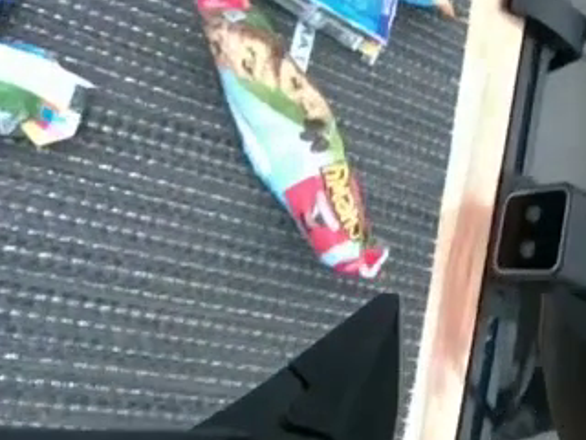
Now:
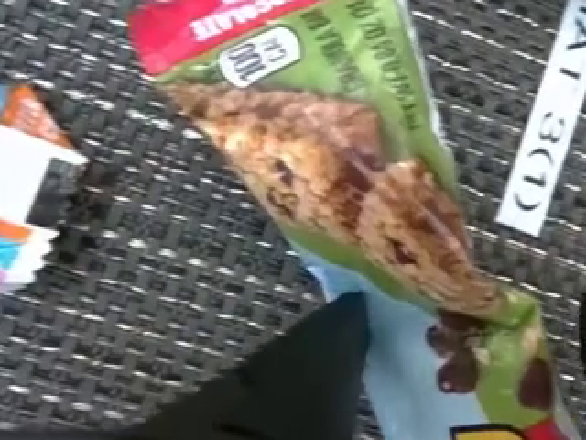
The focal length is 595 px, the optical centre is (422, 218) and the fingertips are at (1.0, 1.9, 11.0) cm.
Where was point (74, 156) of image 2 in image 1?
[85, 84]
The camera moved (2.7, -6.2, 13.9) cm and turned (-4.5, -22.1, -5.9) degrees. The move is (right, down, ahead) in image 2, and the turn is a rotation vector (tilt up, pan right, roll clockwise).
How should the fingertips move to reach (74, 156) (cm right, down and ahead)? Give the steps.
Same point in image 1: (85, 84)
Lens distortion: small
Corrected for the turn = (85, 84) rotated by (4.5, 22.1, 5.9) degrees = (356, 33)
Shift in x = 356 − 74 = 282 px
Pixels from centre = 356 − 422 = -66 px
Depth = (focal length × move right − pixels from centre × move ahead) ÷ shift = (595 × 2.7 − (-66) × 13.9) ÷ 282 = (1606.5 − (-917.4)) ÷ 282 = 2523.9 ÷ 282 = 9.0 cm
Right of the camera = (x − centre x) × depth ÷ focal length = (74 − 422) × 9.0 ÷ 595 = -5.3 cm
Down from the camera = (y − centre y) × depth ÷ focal length = (156 − 218) × 9.0 ÷ 595 = -0.9 cm
From the fingertips = (right, down, depth) − fingertips = (-5.3, -0.9, 9.0) − (1.0, 1.9, 11.0) = (-6.3, -2.8, -2.0) cm
Between the fingers? no
